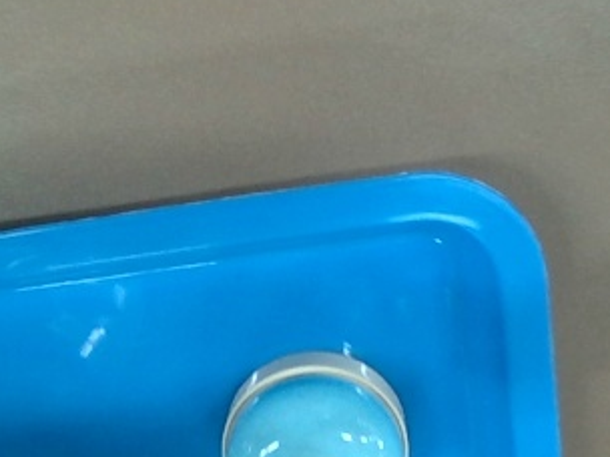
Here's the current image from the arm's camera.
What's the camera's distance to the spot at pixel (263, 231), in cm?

23.2 centimetres

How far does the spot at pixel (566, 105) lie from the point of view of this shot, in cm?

24.8 centimetres

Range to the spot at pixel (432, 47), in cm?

24.7 centimetres

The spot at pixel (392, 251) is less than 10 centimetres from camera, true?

no

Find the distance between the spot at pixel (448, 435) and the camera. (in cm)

27.1 centimetres

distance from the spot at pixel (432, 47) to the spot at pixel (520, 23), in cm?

2.9 centimetres

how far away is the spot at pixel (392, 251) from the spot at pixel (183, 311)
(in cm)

7.4 centimetres

